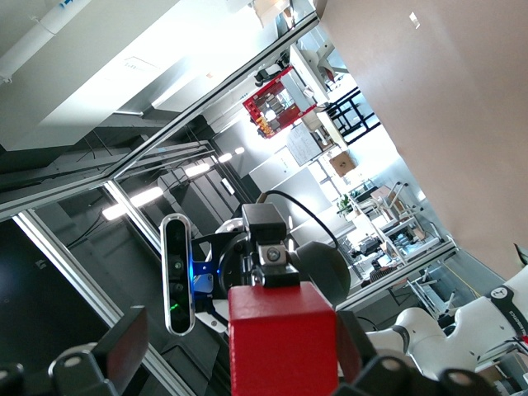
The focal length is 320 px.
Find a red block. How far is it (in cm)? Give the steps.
Position in the image: (281, 326)
Endpoints: (230, 342), (335, 338)
Apparent span = √((335 − 230)² + (342 − 338)²) = 105 px
Actual span ≈ 4.7 cm
Distance from the camera = focal length × actual span ÷ apparent span = 320 × 4.7 ÷ 105 = 14.3 cm
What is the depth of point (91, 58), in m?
2.404
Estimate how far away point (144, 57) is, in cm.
265.5
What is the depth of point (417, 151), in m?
1.122
